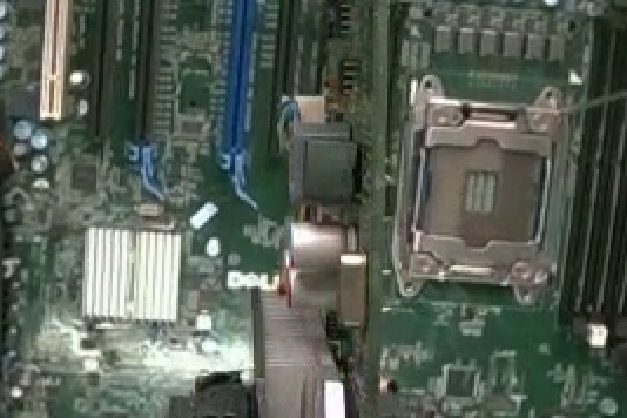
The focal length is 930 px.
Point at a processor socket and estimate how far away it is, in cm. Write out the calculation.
Location: (484, 165)
Endpoints: (472, 282), (489, 104)
Size in the image = √((489 - 472)² + (282 - 104)²) = 179 px
Physical size ≈ 8.3 cm
Distance from the camera = focal length × physical size / size in the image = 930 × 8.3 / 179 = 43.1 cm
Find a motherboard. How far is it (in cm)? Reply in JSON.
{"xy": [165, 59], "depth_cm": 41.8}
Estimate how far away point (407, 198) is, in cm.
42.5
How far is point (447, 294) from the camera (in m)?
0.433
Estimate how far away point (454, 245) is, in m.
0.428
